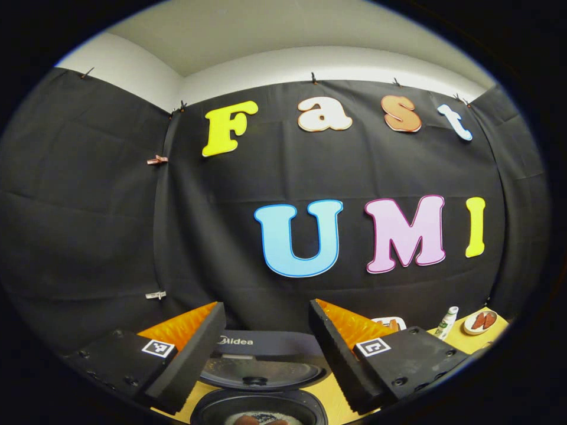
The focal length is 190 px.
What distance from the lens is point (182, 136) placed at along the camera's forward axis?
85.3 centimetres

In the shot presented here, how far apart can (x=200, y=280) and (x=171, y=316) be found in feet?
1.012

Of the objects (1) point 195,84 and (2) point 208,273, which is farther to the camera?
(1) point 195,84

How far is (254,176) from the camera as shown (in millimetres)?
751

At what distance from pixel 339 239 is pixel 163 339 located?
65.4 cm

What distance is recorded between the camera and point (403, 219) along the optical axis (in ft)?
2.030

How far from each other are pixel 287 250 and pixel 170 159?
79.0 cm

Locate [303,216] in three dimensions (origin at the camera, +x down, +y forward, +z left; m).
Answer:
(0.018, 0.694, -0.076)

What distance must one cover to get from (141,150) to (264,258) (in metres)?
0.834

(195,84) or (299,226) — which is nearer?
(299,226)

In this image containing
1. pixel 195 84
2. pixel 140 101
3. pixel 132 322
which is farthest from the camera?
pixel 195 84

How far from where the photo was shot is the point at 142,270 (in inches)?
24.77

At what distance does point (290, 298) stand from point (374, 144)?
0.781 m

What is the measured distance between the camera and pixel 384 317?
0.581 m

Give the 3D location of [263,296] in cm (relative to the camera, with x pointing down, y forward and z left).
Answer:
(37.6, 67.8, 7.5)

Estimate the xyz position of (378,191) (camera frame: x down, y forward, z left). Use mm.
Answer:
(-91, 656, -364)

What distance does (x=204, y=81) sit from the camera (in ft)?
3.155

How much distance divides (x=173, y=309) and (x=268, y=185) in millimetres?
821

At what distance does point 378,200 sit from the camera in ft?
2.132

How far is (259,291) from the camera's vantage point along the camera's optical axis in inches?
26.86

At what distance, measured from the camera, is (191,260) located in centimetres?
75.8

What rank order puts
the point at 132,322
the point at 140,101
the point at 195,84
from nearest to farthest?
the point at 132,322, the point at 140,101, the point at 195,84

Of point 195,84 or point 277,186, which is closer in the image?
point 277,186
